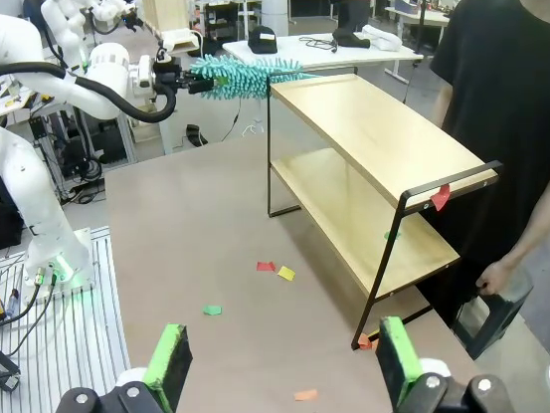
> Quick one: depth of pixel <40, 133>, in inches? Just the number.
75.4
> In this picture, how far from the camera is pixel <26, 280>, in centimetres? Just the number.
91.0
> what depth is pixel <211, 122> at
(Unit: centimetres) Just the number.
266.6
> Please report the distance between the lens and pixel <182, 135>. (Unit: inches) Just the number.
101.4
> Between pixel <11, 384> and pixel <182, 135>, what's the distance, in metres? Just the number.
2.159
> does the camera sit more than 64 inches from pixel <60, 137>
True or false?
true
